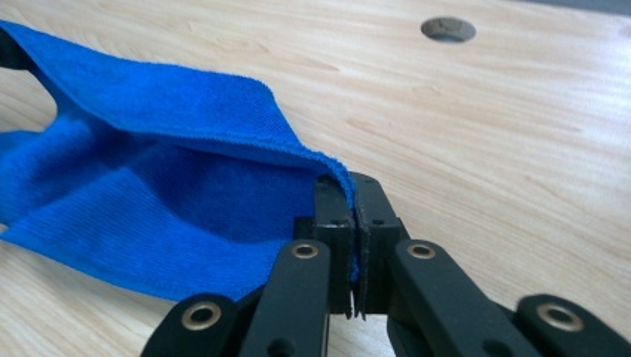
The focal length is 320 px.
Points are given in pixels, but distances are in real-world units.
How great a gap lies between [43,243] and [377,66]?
0.827 feet

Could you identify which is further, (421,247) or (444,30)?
(444,30)

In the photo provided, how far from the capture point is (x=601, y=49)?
268 millimetres

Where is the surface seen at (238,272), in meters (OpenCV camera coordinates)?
(-0.034, 0.043, 0.146)

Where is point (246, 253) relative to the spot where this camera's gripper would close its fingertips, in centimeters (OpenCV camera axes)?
(-4.2, 3.0, 4.4)

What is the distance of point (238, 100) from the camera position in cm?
20.4

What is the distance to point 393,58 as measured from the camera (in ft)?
0.909

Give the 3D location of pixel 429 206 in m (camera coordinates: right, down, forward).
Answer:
(0.065, 0.016, 0.184)

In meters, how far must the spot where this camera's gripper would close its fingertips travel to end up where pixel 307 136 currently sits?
0.119

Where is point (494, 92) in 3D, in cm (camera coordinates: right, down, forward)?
(13.5, -6.4, 24.1)

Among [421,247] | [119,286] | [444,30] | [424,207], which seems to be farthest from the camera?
[444,30]

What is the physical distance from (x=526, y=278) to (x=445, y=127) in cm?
10.8

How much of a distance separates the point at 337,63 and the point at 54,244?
0.759 feet

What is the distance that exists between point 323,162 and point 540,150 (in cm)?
17.6

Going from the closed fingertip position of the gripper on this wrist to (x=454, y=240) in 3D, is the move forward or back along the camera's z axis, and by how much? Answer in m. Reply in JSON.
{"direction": "forward", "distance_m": 0.057}

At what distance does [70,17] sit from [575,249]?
1.681ft

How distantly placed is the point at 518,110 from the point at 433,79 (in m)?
0.065

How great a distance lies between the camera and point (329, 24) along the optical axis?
322 millimetres

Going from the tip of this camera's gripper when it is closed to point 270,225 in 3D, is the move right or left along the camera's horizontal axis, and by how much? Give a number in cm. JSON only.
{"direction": "left", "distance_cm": 3.1}

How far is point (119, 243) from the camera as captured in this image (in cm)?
16.5

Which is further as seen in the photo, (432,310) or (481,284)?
(481,284)

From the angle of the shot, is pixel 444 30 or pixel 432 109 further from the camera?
pixel 444 30

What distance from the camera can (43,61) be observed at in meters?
0.194

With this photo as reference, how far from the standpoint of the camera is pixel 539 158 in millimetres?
200

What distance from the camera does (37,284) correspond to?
16.8 cm

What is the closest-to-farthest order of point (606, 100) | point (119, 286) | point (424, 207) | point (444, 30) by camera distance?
point (119, 286) < point (424, 207) < point (606, 100) < point (444, 30)

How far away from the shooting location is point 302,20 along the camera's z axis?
0.331m
